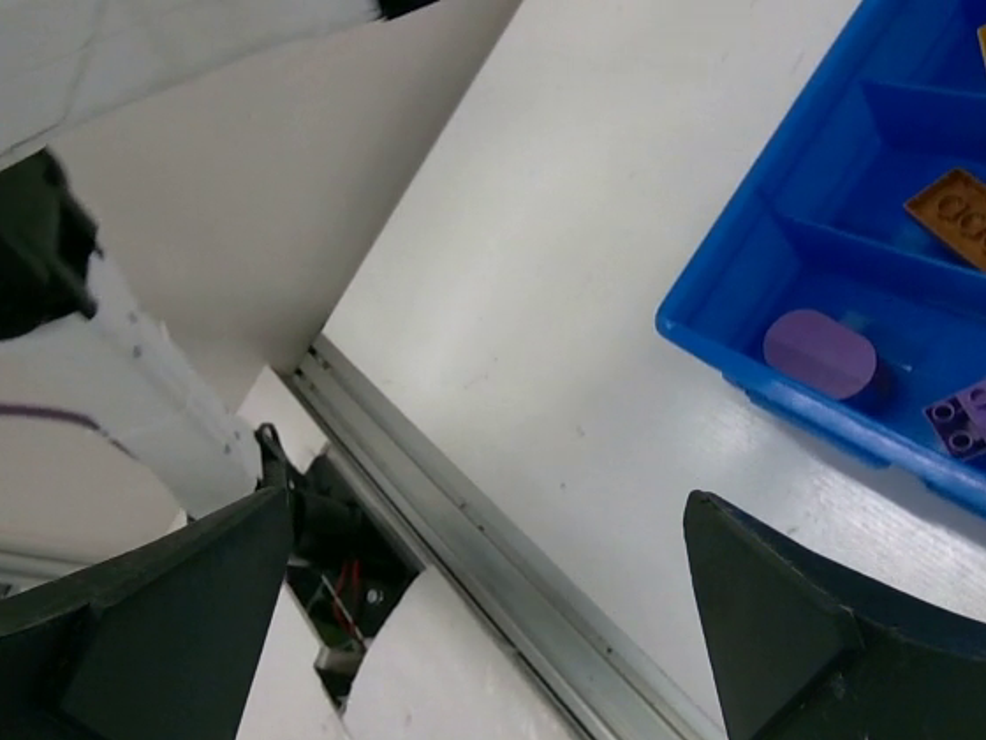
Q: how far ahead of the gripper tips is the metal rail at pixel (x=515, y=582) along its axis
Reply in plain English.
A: Still 5.7 inches.
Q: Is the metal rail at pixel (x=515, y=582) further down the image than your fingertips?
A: Yes.
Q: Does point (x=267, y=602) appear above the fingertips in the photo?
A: No.
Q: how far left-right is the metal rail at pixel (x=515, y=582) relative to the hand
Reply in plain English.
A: 0.3 inches to the right, roughly.
